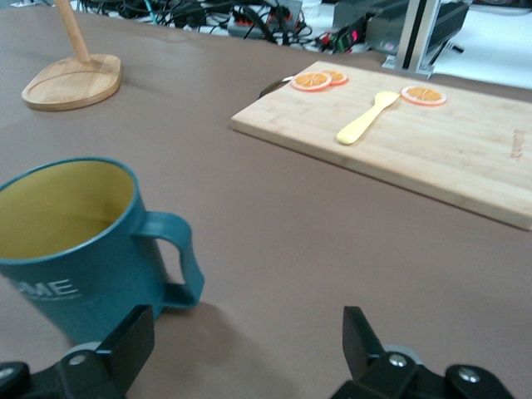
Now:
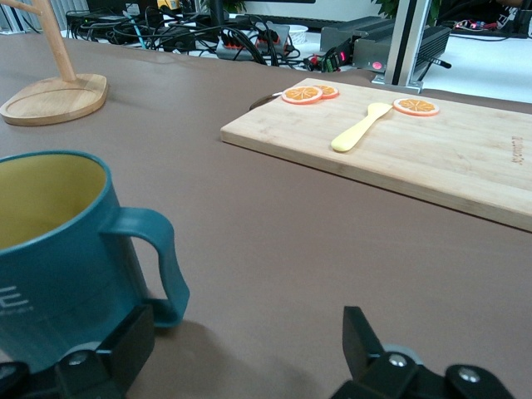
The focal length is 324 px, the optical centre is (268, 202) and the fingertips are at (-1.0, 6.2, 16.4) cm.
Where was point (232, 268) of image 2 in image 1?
[241, 256]
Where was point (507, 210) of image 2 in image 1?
[497, 207]
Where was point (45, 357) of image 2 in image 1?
[88, 331]
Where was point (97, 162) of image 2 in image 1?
[125, 170]
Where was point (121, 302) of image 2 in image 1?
[147, 288]
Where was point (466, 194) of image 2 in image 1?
[461, 191]
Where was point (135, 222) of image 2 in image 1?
[160, 226]
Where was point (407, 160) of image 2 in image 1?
[409, 153]
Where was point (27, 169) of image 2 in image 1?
[65, 174]
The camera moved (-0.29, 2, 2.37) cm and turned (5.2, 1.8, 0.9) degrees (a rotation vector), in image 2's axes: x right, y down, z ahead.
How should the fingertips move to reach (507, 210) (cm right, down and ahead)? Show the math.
Match in image 1: (497, 207)
Lens distortion: small
With the camera's turn undone = (497, 207) rotated by (-5.2, -1.8, -0.9) degrees = (483, 233)
Disparity in x = 483 - 507 = -24 px
Pixels from centre = 483 - 268 = 215 px
Depth = (focal length * move right - pixels from centre * move ahead) / disparity = (324 * (-0.29) - 215 * 2.37) / (-24) = (-93.96 - 509.55) / (-24) = -603.51 / (-24) = 25.1 cm
Right of the camera ~ 18.8 cm
Down from the camera ~ 0.6 cm
Offset = (right, down, depth) - fingertips = (18.8, 0.6, 25.1) - (-1.0, 6.2, 16.4) = (19.8, -5.6, 8.7) cm
Would closing now pinch that exact spot? no
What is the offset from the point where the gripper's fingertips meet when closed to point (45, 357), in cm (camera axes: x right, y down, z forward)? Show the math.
Match in image 1: (88, 331)
Lens distortion: small
With the camera's turn undone = (88, 331) rotated by (-5.2, -1.8, -0.9) degrees = (69, 372)
Disparity in x = 69 - 45 = 24 px
Pixels from centre = 69 - 268 = -199 px
Depth = (focal length * move right - pixels from centre * move ahead) / disparity = (324 * (-0.29) - (-199) * 2.37) / 24 = (-93.96 - (-471.63)) / 24 = 377.67 / 24 = 15.7 cm
Right of the camera = (x - centre x) * depth / focal length = (45 - 268) * 15.7 / 324 = -10.8 cm
Down from the camera = (y - centre y) * depth / focal length = (357 - 202) * 15.7 / 324 = 7.5 cm
Offset = (right, down, depth) - fingertips = (-10.8, 7.5, 15.7) - (-1.0, 6.2, 16.4) = (-9.8, 1.3, -0.7) cm
Would closing now pinch that exact spot? no
